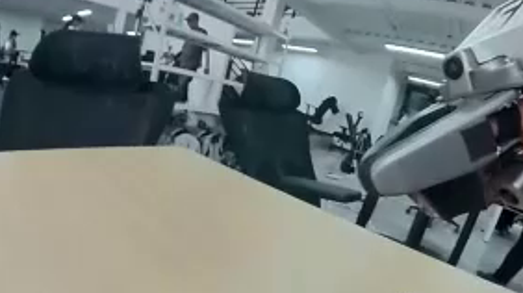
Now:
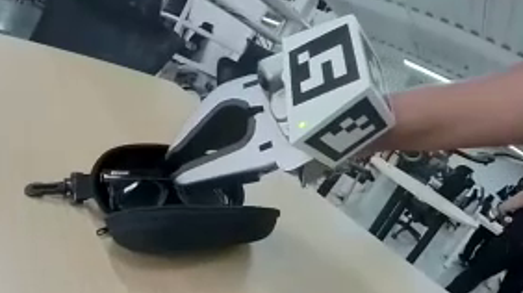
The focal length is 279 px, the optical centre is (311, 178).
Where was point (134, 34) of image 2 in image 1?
[111, 95]
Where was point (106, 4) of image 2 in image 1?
[74, 70]
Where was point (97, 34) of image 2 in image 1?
[74, 111]
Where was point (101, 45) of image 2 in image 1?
[82, 123]
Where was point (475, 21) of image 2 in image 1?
out of view
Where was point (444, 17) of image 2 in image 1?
out of view
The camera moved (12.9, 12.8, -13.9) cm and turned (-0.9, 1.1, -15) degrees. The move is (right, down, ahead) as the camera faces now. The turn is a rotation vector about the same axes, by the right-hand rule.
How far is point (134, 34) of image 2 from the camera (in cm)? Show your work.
Match in image 1: (111, 95)
Lens distortion: too large to triangulate
Depth ~ 79.4 cm
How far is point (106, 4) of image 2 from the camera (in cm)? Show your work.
Match in image 1: (74, 70)
Lens distortion: too large to triangulate
Depth ~ 73.5 cm
